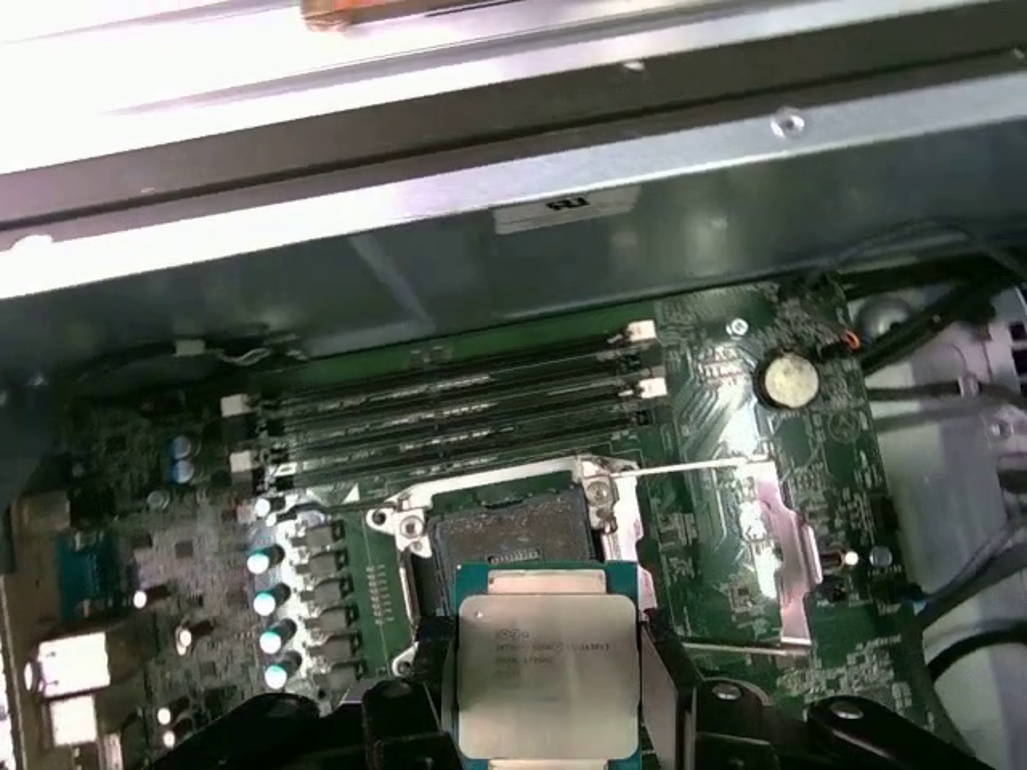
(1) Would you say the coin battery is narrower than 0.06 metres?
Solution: yes
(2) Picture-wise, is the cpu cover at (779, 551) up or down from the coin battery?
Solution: down
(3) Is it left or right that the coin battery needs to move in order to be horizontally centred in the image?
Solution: left
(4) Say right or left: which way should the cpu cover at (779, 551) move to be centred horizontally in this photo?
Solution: left
